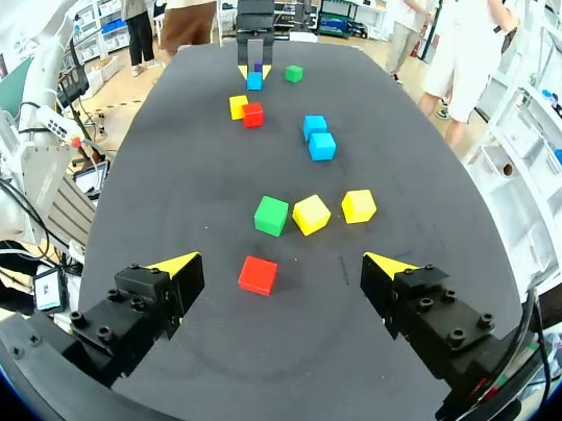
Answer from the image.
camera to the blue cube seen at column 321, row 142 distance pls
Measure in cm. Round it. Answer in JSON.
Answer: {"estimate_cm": 31}
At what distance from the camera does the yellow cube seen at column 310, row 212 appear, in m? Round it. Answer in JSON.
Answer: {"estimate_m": 0.24}
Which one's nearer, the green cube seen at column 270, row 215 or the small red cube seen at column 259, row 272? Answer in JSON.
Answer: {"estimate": "small red cube"}
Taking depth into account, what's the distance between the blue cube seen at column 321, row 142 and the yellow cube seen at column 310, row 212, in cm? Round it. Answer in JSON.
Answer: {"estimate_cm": 12}
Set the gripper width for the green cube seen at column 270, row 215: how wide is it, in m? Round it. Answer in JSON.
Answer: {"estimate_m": 0.03}
